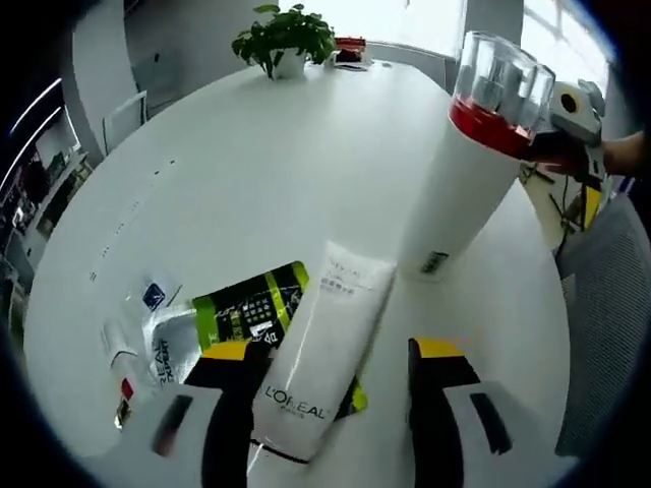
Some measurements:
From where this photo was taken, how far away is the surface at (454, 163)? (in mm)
roughly 80 millimetres

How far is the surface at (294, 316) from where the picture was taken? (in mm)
roughly 130 millimetres

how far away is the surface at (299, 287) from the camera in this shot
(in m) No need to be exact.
roughly 0.16 metres

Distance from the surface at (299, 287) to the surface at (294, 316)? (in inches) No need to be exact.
roughly 1 inch

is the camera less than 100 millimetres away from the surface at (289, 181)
no

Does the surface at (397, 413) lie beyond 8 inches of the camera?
no

